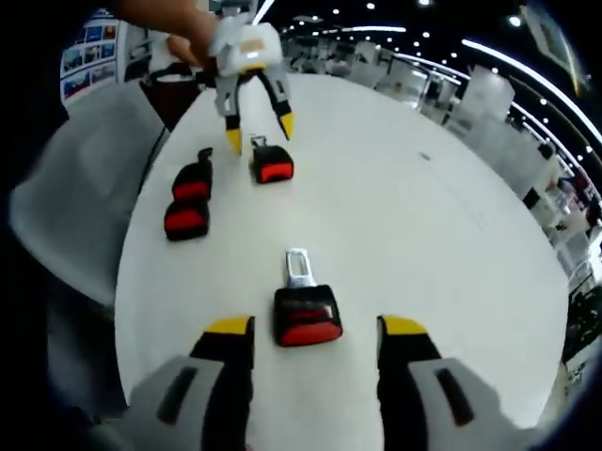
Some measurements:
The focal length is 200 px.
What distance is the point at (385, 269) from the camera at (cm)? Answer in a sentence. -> The point at (385, 269) lies at roughly 20.1 centimetres from the camera.
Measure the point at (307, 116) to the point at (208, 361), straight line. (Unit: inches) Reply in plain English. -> Straight-line distance, the point at (307, 116) to the point at (208, 361): 21.8 inches.
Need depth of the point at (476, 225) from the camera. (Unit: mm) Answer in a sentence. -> The z-distance from the camera to the point at (476, 225) is 280 millimetres.
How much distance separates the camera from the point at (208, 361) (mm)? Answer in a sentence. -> From where the picture was taken, the point at (208, 361) is about 59 millimetres away.
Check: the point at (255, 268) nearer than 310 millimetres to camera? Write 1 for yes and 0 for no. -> 1
